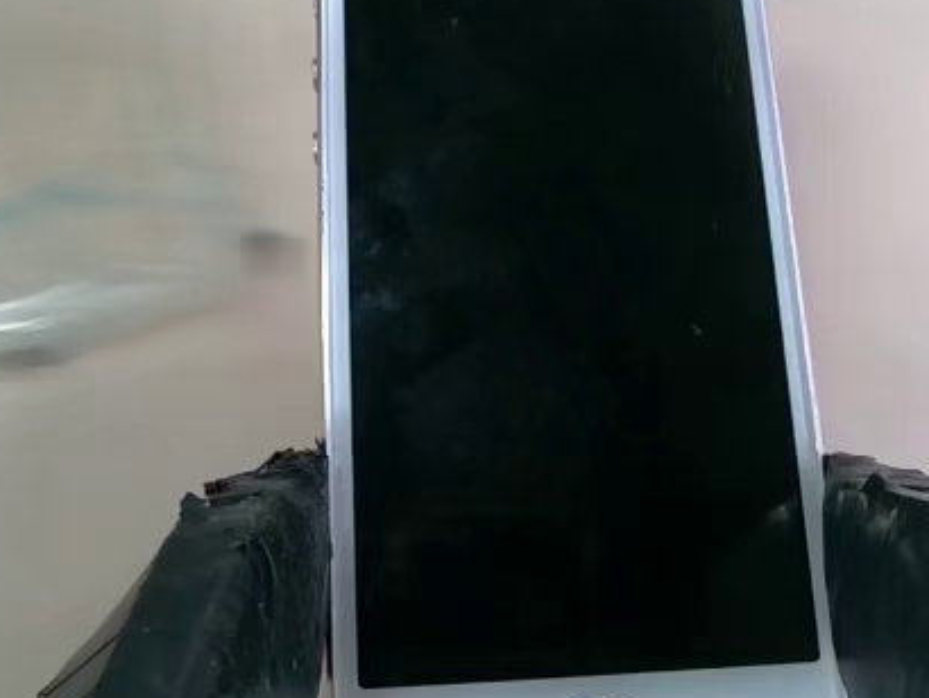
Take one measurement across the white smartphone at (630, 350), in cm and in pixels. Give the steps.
Real size ≈ 5.4 cm
Edges: (324, 359), (804, 345)
Apparent size = √((804 - 324)² + (359 - 345)²) = 480 px
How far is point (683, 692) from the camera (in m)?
0.091
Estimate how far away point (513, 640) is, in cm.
9.1
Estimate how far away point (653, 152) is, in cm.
10.4
